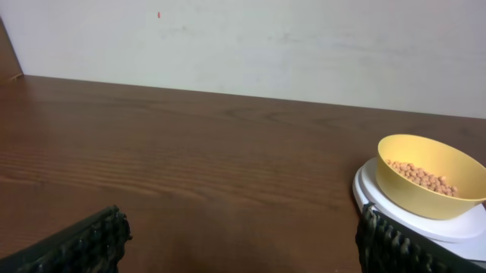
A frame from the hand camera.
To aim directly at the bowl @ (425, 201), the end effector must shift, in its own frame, down.
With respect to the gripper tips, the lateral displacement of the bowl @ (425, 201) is 7.4 in right.
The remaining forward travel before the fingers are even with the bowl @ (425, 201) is 5.0 in.
